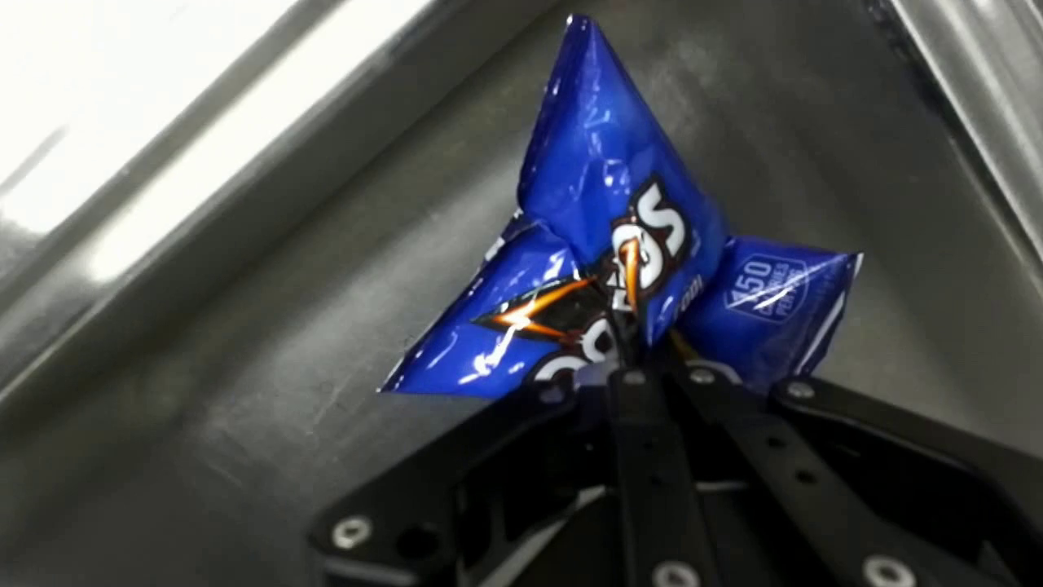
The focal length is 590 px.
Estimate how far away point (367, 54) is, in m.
0.166
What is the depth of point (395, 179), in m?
0.288
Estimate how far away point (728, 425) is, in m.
0.100
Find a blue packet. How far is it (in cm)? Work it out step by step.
Location: (606, 188)
Opposite edges: (545, 224), (669, 142)
Apparent size = √((669 - 545)² + (224 - 142)²) = 149 px
Real size ≈ 3.8 cm
Depth = focal length × real size / apparent size = 590 × 3.8 / 149 = 15.0 cm
